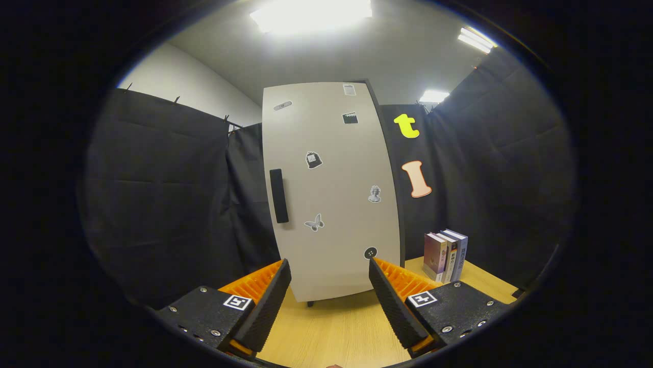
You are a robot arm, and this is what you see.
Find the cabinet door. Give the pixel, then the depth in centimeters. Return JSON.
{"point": [331, 188], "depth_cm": 33.0}
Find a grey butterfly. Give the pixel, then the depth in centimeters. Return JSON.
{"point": [315, 223], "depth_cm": 32.2}
